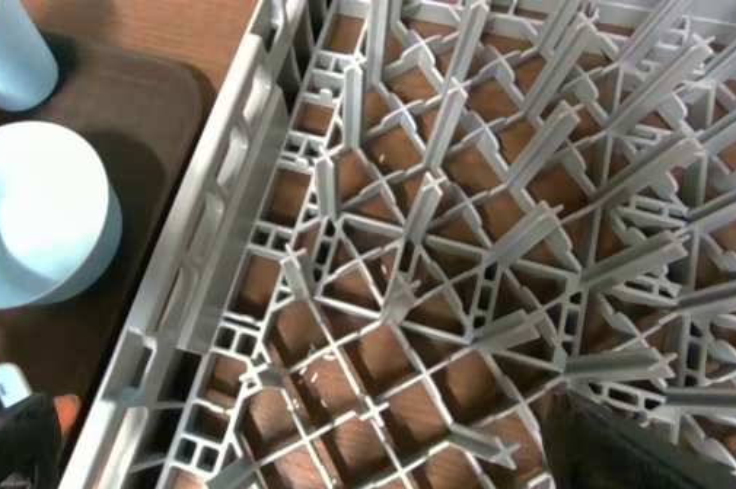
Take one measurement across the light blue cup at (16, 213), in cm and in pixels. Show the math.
Actual size ≈ 11.4 cm
Edges: (6, 126), (28, 303)
Size in the image = sqrt((28 - 6)^2 + (303 - 126)^2) = 178 px
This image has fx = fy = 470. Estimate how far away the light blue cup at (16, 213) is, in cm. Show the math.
Distance from the camera = focal length * actual size / size in the image = 470 * 11.4 / 178 = 30.1 cm
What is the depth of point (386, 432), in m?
0.27
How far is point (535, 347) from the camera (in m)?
0.27
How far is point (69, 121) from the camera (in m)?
0.35
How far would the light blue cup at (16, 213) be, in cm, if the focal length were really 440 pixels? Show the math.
Distance from the camera = focal length * actual size / size in the image = 440 * 11.4 / 178 = 28.2 cm
